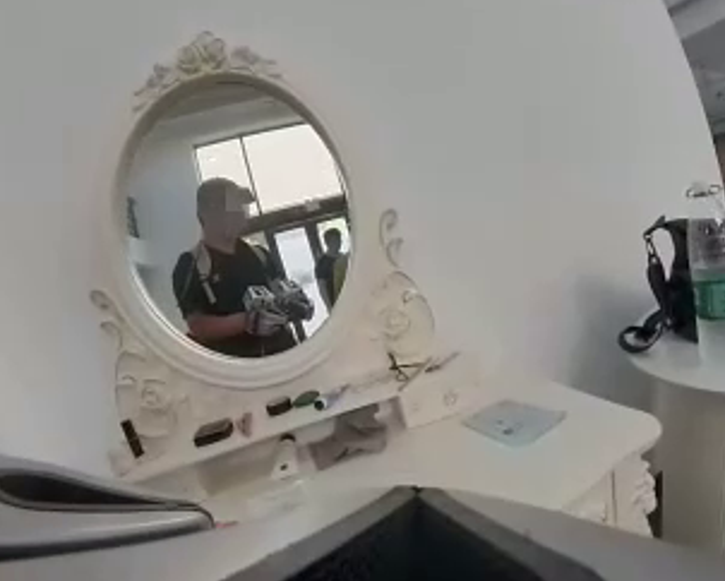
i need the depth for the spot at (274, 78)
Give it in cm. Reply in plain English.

I'd say 68 centimeters.

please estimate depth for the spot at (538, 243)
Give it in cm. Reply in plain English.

Maybe 80 centimeters.

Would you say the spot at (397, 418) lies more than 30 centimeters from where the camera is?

yes

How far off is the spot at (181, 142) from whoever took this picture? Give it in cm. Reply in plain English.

It's about 68 centimeters away.

